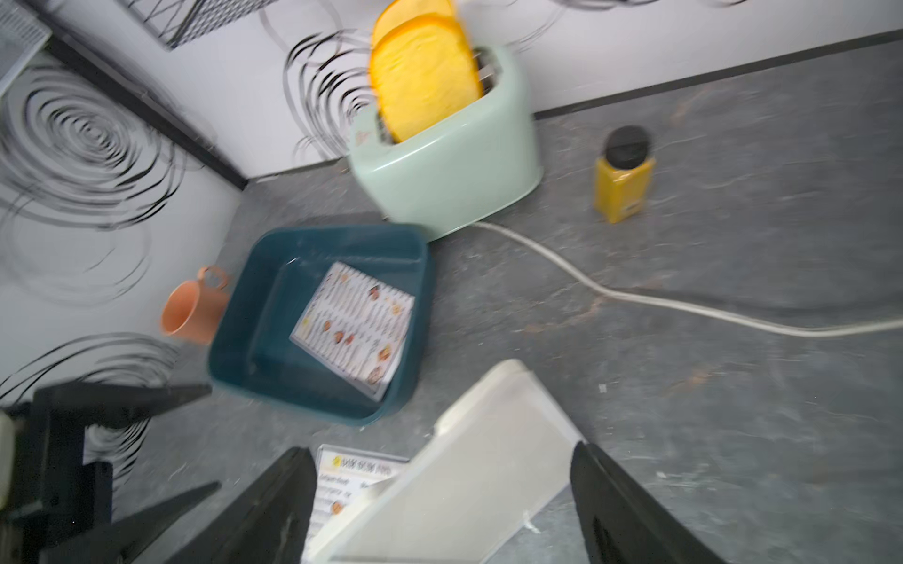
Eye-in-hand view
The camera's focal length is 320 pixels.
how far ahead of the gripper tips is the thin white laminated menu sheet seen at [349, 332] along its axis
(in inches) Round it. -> 13 inches.
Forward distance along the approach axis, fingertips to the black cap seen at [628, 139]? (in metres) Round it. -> 0.28 metres.
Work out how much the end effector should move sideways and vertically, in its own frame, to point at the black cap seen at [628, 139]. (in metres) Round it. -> Right by 0.18 metres / up by 0.06 metres.
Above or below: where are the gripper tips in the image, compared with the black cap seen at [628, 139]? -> Below.
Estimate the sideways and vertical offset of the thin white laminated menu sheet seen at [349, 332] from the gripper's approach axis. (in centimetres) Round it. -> Left by 15 centimetres / down by 19 centimetres.
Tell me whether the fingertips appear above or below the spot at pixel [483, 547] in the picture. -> Above.
